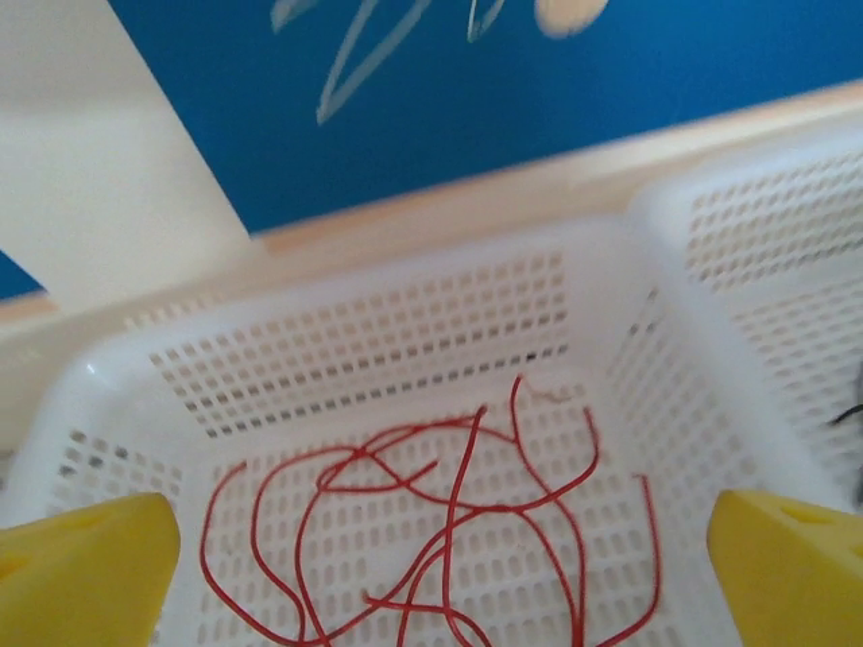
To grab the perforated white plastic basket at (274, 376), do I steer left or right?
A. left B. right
A. left
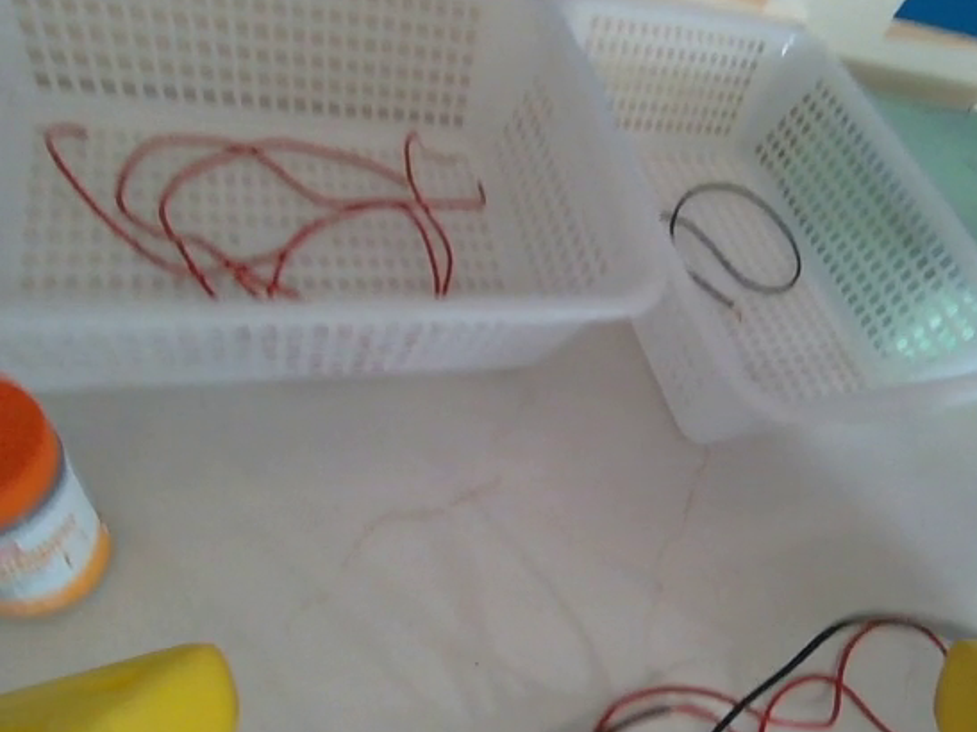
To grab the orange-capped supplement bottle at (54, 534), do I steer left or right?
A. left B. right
A. left
